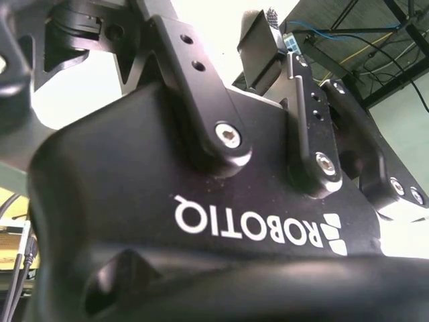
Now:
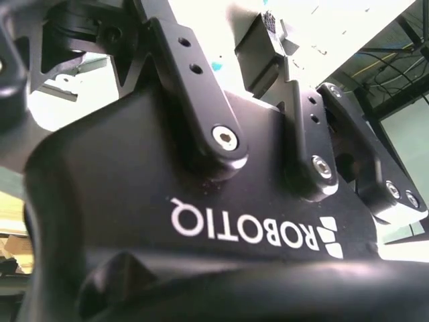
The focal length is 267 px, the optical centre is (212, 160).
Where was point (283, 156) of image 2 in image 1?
moved
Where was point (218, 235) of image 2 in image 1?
moved
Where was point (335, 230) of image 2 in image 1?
moved
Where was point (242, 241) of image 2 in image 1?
moved
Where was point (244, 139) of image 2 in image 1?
moved
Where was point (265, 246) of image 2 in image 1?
moved
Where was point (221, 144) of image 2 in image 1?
moved
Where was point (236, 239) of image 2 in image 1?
moved
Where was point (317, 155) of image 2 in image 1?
moved
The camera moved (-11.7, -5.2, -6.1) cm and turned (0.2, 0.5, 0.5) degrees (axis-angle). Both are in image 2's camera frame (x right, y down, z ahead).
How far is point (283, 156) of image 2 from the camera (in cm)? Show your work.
Match in image 1: it moved, so can't triangulate
Estimated depth ≈ 9.5 cm
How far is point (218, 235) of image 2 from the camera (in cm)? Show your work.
Match in image 1: it moved, so can't triangulate
Estimated depth ≈ 6.7 cm
